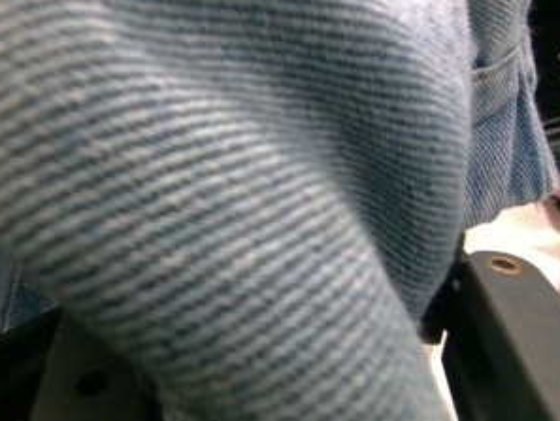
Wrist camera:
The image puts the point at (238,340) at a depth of 5 cm.
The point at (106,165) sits 4 cm from the camera.
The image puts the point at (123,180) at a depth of 4 cm.
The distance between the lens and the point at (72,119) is 4 cm.
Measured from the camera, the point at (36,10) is 4 cm away.
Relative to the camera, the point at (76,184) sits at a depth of 4 cm.
